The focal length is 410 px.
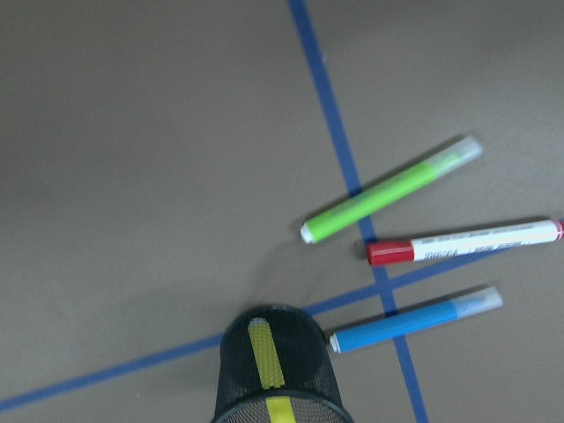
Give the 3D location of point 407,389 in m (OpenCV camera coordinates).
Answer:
(0.105, 0.147, 0.340)

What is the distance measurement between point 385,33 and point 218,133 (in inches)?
4.82

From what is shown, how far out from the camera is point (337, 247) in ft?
0.98

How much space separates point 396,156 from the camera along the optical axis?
0.920 feet

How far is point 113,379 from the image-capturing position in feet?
1.04

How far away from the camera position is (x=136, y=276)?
11.57 inches

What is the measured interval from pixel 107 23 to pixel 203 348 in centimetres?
23.3

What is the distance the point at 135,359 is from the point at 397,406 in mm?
218

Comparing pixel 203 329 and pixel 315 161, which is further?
pixel 203 329

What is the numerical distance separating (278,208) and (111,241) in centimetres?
11.9

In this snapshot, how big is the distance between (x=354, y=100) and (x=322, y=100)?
0.82 inches

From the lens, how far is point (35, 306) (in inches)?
11.63

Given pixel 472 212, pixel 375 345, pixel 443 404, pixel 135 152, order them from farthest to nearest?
pixel 443 404 > pixel 375 345 > pixel 472 212 > pixel 135 152

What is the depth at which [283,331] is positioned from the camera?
28.0 centimetres

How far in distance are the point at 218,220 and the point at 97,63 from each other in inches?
4.88

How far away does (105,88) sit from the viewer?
0.835 ft

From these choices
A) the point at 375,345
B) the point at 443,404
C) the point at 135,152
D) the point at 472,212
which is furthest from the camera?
the point at 443,404

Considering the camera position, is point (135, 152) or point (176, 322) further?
point (176, 322)

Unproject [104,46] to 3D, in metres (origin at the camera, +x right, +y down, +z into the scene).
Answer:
(-0.108, -0.101, 0.248)

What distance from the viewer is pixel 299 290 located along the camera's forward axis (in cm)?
30.6

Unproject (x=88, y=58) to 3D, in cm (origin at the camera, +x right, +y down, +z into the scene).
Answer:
(-11.8, -9.4, 24.9)

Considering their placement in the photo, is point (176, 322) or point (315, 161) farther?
point (176, 322)

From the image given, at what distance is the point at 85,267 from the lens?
28.9cm
